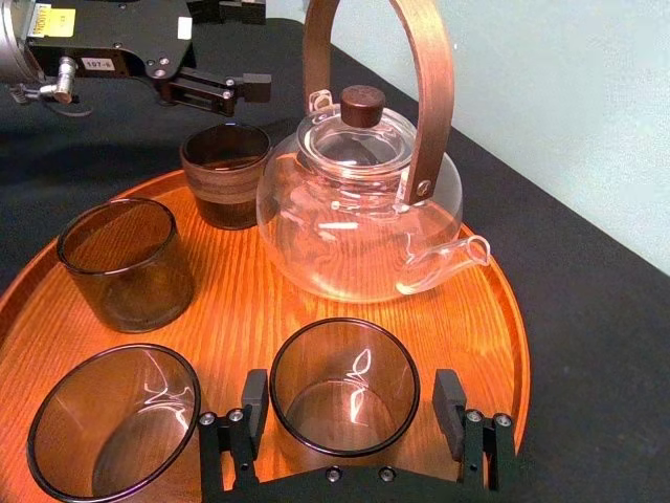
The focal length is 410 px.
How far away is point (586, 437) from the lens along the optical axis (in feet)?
0.739

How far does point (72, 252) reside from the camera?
0.814 feet

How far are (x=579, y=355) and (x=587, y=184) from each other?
0.554 feet

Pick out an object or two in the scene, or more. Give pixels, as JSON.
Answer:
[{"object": "smoky cylindrical glass", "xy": [345, 403]}, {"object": "round clear glass teapot", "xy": [356, 225]}]

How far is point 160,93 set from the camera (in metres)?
0.273

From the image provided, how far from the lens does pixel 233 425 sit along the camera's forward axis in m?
0.149

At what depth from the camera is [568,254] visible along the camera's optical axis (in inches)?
12.90

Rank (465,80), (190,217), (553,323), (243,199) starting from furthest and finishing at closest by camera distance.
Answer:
1. (465,80)
2. (190,217)
3. (243,199)
4. (553,323)

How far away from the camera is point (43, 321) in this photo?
26.9cm

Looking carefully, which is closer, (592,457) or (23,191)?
(592,457)

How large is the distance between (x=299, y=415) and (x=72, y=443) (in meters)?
0.106

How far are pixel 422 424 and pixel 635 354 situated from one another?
0.502ft

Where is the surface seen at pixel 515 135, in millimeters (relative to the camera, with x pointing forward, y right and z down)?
(406, 176, -121)

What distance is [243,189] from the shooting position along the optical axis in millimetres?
303

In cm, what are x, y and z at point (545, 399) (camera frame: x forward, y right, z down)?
(24.0, 12.2, 8.3)

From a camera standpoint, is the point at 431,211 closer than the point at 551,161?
Yes

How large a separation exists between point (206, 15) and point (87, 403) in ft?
0.913

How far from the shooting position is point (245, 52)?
24.44 inches
